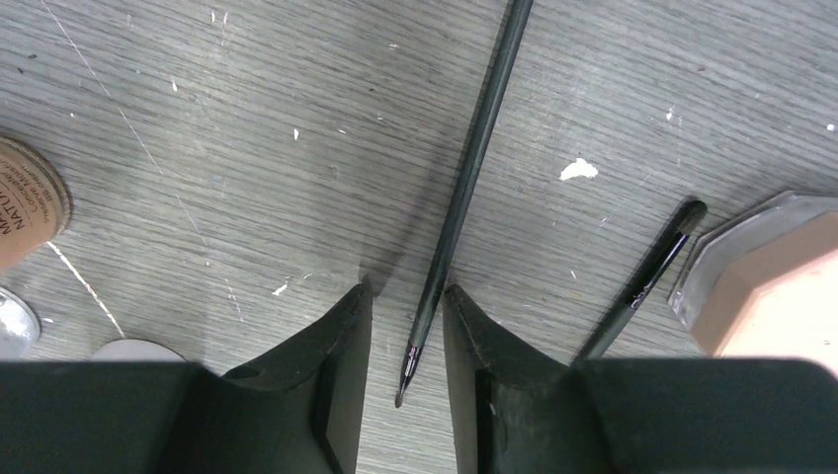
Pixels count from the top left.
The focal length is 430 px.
Input: Find the depth of the tan bottle at pixel <33, 190>.
(A) 0.072 metres
(B) 0.122 metres
(C) 0.025 metres
(D) 0.042 metres
Output: (B) 0.122 metres
Input: Would the gripper have to move left or right to meet the tan bottle at pixel <33, 190>?
(A) left
(B) right
Output: (A) left
